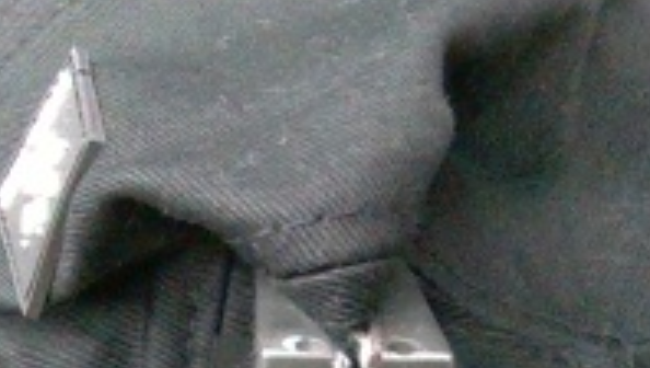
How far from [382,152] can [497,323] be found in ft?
0.135

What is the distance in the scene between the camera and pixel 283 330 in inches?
3.26

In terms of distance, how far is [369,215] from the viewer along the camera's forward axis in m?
0.084

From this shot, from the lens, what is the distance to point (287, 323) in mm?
84

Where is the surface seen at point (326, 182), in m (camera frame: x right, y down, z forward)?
(0.000, 0.000, 0.083)

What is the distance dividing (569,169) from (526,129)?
15 mm

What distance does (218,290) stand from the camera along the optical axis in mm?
100

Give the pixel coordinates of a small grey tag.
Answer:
[44,182]

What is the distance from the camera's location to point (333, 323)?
0.086 metres

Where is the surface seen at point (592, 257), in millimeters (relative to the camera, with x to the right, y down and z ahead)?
(44, 12, 122)

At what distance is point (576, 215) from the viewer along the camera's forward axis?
12.2 centimetres

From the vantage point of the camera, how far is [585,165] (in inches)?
4.90

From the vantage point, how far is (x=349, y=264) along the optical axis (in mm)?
86
